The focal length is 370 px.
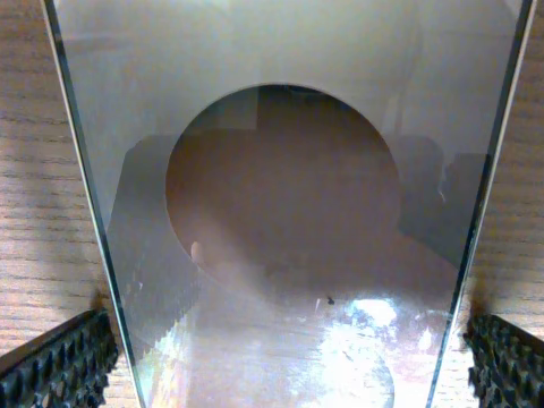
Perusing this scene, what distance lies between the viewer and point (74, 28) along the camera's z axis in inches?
2.71

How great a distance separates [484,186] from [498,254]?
1.9cm

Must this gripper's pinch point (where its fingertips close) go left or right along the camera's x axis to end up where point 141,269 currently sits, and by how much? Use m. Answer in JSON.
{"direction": "left", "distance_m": 0.037}

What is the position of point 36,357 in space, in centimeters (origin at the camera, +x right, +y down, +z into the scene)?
(-4.4, 2.9, 7.3)

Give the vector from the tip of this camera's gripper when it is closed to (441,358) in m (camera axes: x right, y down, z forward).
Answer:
(0.039, 0.008, 0.001)

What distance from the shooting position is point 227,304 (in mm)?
93

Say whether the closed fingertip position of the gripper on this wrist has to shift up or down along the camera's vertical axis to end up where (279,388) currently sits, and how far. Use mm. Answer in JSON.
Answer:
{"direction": "down", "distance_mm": 18}

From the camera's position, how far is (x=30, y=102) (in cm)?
7.6

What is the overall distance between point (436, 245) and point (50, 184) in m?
0.087

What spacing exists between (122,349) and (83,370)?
0.016m

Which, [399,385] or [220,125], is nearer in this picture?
[220,125]

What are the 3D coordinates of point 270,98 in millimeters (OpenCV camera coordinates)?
(0, -20, 71)

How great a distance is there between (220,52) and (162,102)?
15 mm

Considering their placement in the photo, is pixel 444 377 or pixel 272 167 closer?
pixel 272 167

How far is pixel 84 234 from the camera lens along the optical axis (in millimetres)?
88

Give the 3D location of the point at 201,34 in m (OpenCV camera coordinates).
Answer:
(-0.013, -0.031, 0.067)

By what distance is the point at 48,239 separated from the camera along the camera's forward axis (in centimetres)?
9.0

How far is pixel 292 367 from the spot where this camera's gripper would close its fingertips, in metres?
0.012

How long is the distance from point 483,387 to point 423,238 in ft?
0.144

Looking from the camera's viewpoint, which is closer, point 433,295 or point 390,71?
point 390,71

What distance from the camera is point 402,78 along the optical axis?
67 mm

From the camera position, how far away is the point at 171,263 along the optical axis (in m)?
0.089

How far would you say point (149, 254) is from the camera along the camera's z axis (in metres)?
0.088

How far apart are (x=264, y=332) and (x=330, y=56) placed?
0.224ft

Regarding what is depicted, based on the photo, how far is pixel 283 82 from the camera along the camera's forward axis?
69 mm
